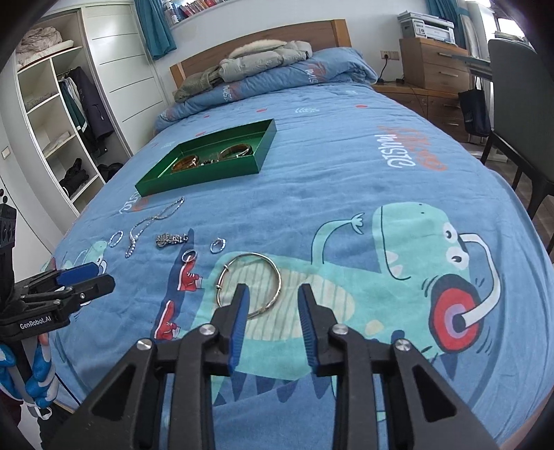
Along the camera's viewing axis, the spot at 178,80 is 145.0 cm out.
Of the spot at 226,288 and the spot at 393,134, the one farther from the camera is the spot at 393,134.
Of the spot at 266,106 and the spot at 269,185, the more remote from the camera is the spot at 266,106.
